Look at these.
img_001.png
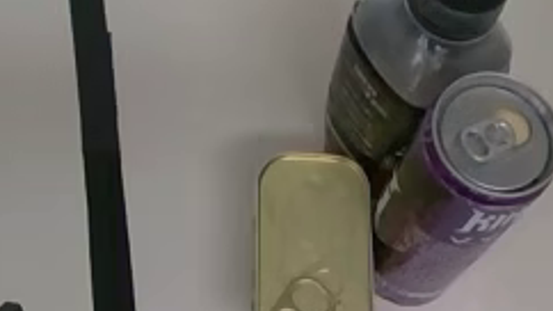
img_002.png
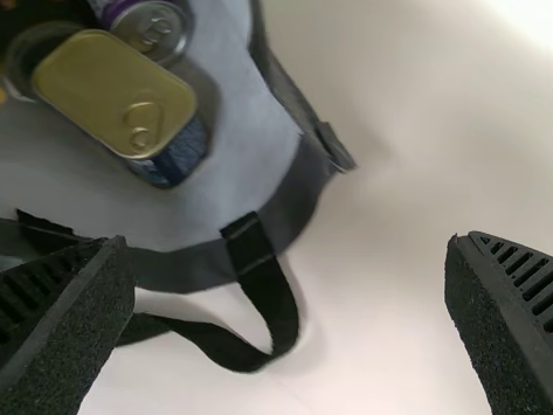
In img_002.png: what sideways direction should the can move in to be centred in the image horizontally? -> Right
